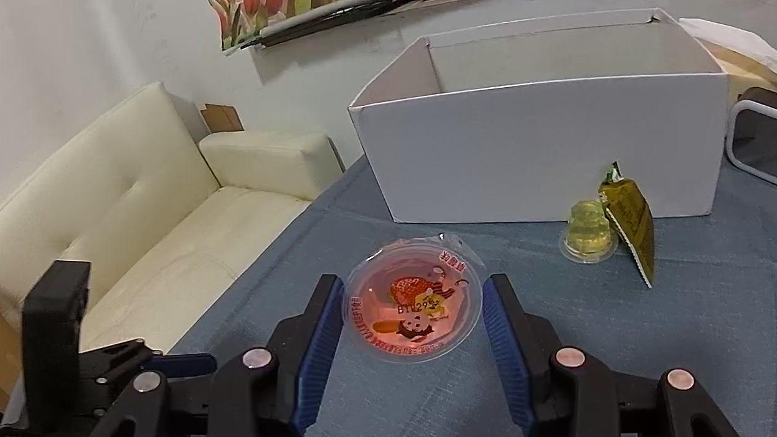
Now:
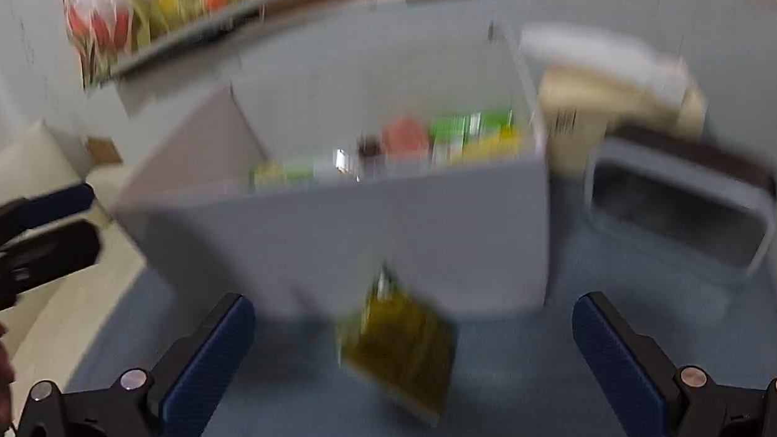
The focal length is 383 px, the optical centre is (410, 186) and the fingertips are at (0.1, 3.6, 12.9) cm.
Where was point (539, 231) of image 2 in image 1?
[720, 135]
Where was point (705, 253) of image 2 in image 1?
out of view
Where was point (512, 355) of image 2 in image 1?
[694, 244]
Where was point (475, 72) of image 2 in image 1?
[639, 47]
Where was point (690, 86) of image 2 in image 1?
out of view
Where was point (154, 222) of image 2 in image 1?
[385, 122]
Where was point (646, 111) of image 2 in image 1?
[766, 82]
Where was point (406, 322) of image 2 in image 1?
[636, 198]
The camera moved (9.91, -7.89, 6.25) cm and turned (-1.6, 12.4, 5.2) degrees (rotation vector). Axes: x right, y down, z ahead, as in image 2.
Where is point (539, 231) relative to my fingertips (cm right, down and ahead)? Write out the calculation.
In image 1: (720, 135)
Lens distortion: too large to triangulate
Depth ≈ 16.6 cm
Right of the camera ≈ 5.9 cm
Down from the camera ≈ 2.1 cm
From the fingertips = (right, down, depth) − fingertips = (5.9, 2.1, 16.6) − (0.1, 3.6, 12.9) = (5.8, -1.5, 3.7) cm
Would closing now pinch that exact spot? no
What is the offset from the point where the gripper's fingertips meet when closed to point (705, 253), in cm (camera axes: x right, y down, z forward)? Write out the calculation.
In image 1: out of view, so can't triangulate
Depth ≈ 19.4 cm
Right of the camera ≈ 19.4 cm
Down from the camera ≈ 4.4 cm
From the fingertips = (right, down, depth) − fingertips = (19.4, 4.4, 19.4) − (0.1, 3.6, 12.9) = (19.3, 0.8, 6.5) cm
Would closing now pinch that exact spot? no
